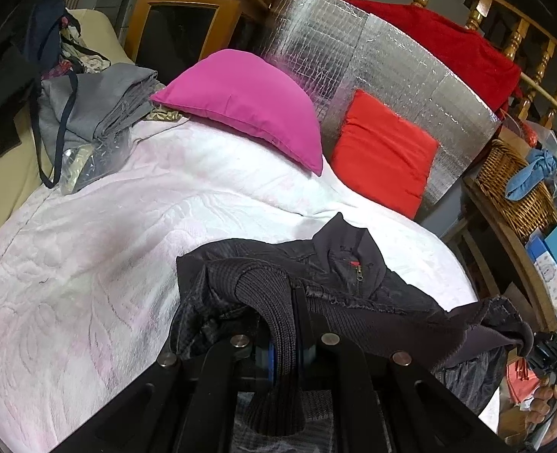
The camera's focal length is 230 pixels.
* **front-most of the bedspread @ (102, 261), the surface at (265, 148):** bedspread @ (102, 261)
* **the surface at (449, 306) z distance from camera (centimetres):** 45
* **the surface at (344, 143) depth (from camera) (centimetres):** 70
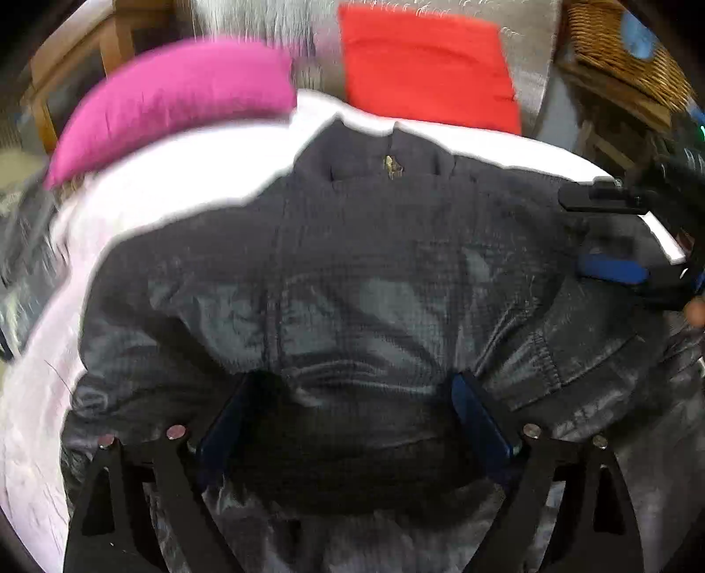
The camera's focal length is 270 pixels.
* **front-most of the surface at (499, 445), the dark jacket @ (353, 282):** surface at (499, 445)
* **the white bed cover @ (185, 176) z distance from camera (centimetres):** 23
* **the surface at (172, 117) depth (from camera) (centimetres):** 18
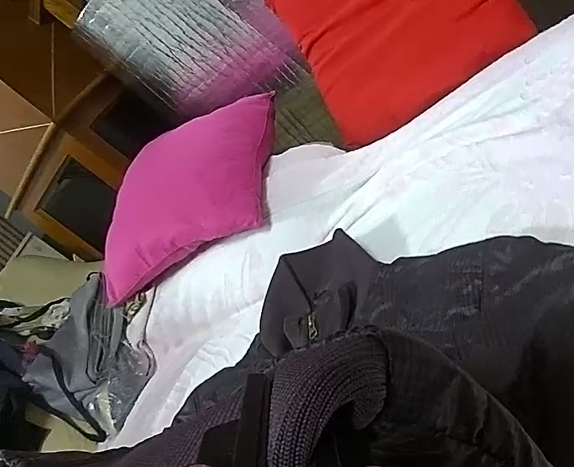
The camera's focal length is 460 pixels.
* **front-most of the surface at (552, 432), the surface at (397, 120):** surface at (552, 432)
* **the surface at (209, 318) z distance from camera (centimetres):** 76
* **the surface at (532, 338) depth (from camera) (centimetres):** 26
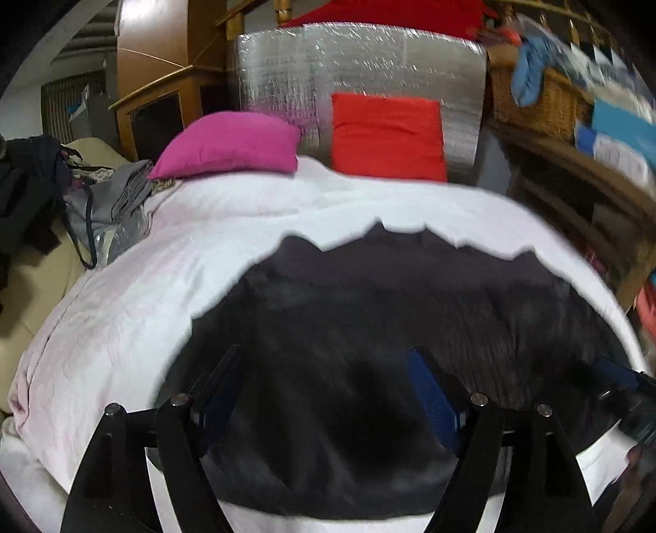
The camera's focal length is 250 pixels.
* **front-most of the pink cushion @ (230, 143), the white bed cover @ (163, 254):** white bed cover
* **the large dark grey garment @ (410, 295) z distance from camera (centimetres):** 25
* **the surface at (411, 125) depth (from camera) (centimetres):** 72
